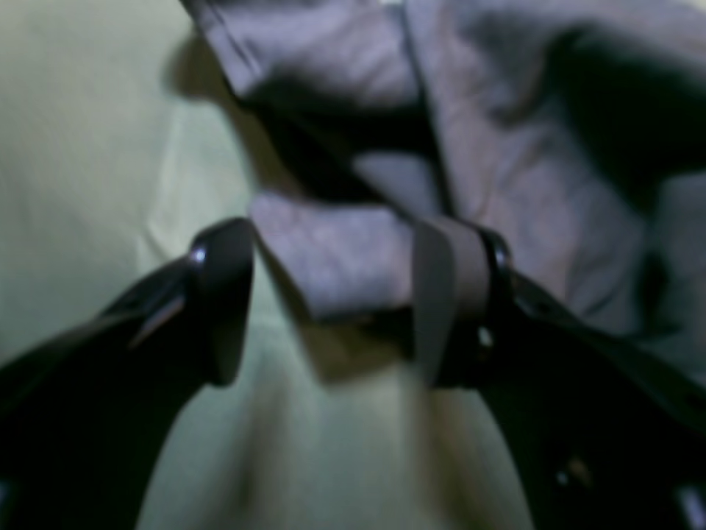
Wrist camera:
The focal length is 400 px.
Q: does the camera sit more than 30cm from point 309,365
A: no
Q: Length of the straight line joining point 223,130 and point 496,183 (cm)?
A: about 12.3cm
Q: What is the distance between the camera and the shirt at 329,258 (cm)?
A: about 13.9cm
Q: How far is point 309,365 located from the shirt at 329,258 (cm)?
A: about 3.9cm
